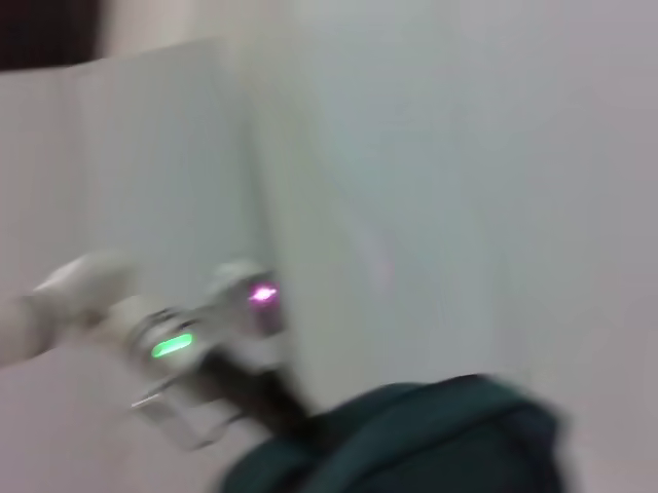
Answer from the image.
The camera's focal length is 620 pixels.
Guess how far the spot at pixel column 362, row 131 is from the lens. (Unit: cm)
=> about 85.2 cm
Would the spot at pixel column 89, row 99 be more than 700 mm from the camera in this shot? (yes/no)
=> yes
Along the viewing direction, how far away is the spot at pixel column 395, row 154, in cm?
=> about 79.6 cm
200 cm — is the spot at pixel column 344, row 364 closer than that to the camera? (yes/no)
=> yes
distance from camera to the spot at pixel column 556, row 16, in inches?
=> about 21.6 in
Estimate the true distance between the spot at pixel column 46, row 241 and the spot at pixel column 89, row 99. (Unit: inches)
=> about 13.9 in
